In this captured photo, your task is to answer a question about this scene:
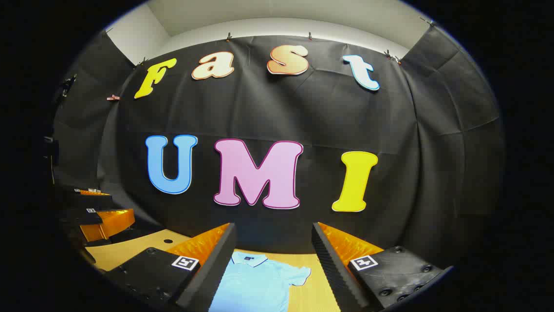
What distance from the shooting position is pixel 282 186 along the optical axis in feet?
1.82

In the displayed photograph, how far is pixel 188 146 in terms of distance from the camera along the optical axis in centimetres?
58.1

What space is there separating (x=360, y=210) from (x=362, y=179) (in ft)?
0.51

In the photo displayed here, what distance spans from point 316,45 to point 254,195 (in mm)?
803

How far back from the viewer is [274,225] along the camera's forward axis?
1.875 ft

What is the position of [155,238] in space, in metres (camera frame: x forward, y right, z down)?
(0.496, -0.607, 0.470)

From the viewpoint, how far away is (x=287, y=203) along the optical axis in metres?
0.56

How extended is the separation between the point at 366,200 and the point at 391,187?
145 mm

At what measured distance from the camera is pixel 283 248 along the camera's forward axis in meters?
0.57

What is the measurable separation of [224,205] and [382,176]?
678 millimetres

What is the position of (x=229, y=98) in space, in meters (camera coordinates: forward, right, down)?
(0.559, -0.188, -0.257)

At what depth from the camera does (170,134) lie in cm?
56.9

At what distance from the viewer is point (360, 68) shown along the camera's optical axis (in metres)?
0.54

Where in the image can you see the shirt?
[253, 288]

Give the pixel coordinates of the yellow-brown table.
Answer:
[127,249]

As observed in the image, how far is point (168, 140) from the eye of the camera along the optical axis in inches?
22.34
